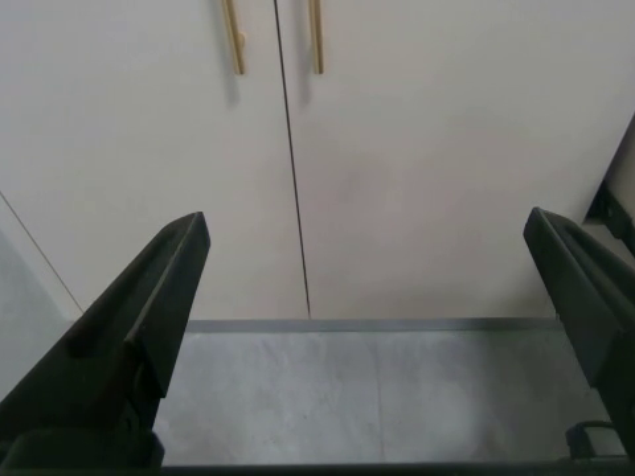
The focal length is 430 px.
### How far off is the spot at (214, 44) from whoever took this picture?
approx. 43.5 centimeters

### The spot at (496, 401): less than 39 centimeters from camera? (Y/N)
N

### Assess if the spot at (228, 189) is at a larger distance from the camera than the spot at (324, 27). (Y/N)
Y

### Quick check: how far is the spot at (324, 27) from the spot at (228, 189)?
approx. 23.2 centimeters

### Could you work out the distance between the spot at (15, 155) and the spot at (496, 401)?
approx. 78.9 centimeters

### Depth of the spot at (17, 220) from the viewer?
approx. 59.8 centimeters

